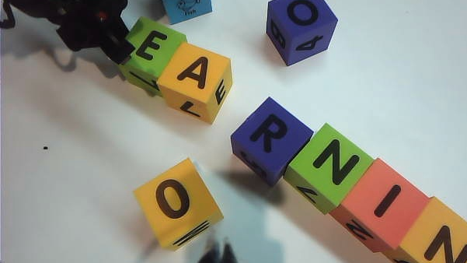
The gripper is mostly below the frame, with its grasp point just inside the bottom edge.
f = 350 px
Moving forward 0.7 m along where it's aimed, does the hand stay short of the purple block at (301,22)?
no

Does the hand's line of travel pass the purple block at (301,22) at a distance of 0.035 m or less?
no

